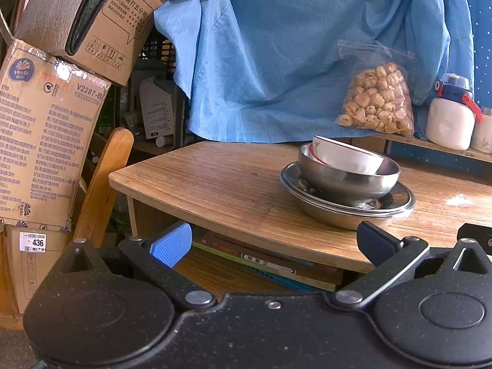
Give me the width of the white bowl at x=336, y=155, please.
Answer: Around 2.8 centimetres
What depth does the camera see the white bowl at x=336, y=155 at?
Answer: Around 26.9 centimetres
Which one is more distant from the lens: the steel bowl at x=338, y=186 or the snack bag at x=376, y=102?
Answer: The snack bag
